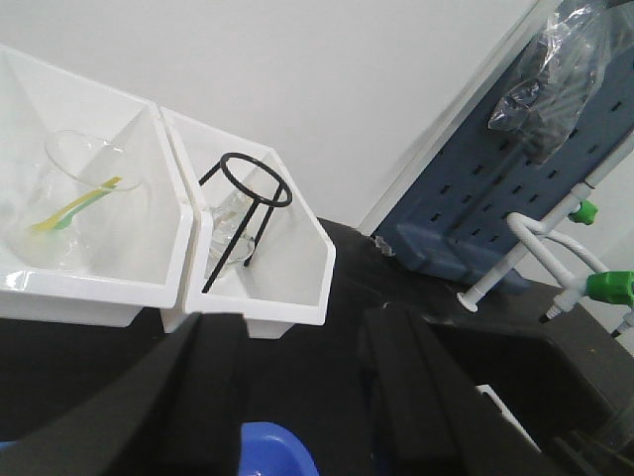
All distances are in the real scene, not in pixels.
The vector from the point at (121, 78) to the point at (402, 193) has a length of 19.0 inches.
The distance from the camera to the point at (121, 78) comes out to 21.4 inches.
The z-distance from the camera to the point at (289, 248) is 20.5 inches.
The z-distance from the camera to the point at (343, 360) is 21.5 inches.
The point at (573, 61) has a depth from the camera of 27.6 inches.
